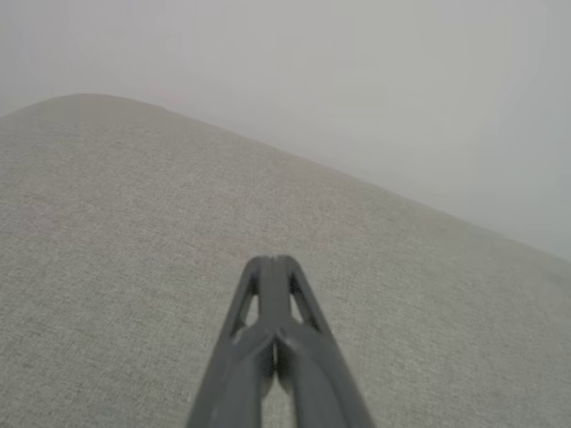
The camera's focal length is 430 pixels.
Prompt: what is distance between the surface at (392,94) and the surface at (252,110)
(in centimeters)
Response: 20.0 centimeters

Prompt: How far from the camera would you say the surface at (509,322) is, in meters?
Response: 0.312 meters

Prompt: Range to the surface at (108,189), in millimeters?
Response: 320 millimeters

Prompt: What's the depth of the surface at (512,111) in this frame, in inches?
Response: 23.3 inches

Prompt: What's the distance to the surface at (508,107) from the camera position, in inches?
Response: 23.2 inches

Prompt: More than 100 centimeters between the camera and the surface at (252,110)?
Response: no

